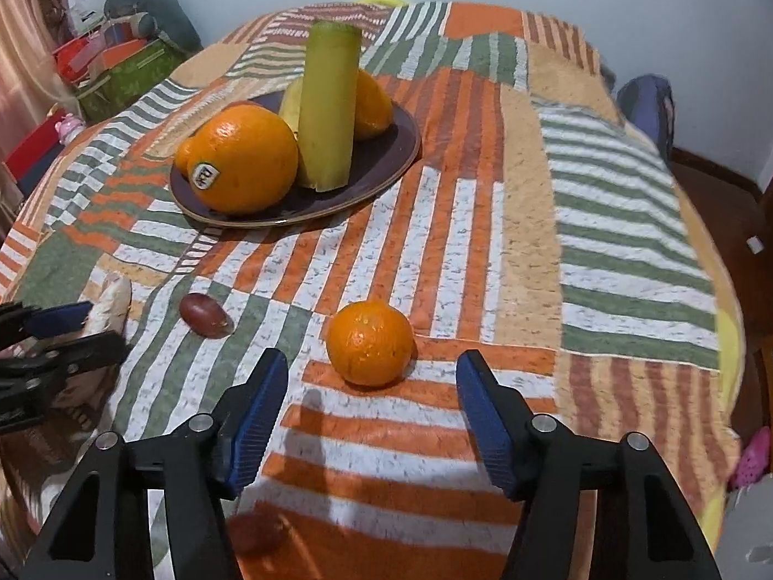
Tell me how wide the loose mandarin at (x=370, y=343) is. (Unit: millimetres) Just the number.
37
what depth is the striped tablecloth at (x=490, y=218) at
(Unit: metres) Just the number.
0.190
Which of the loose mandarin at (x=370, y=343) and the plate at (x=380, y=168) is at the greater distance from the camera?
plate
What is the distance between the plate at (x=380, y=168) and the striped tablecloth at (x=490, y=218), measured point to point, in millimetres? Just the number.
77
